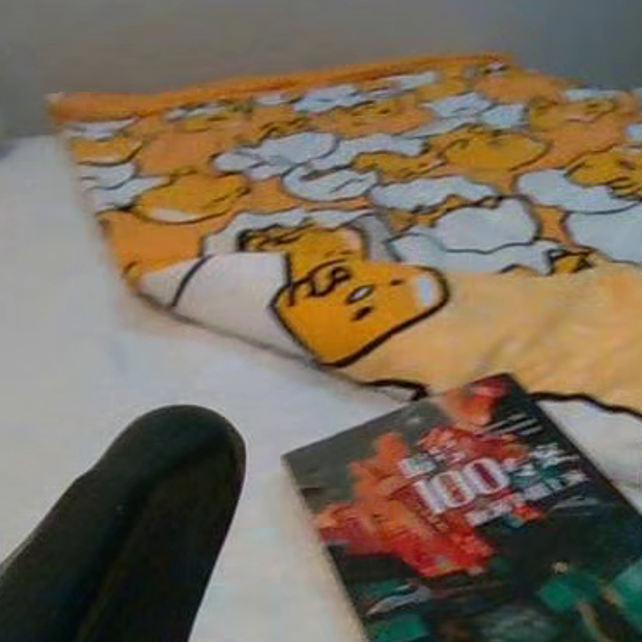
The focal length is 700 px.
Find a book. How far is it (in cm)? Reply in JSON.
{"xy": [513, 571], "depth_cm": 29.6}
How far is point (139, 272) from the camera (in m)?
0.541
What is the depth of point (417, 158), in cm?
79.7
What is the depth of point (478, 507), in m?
0.326
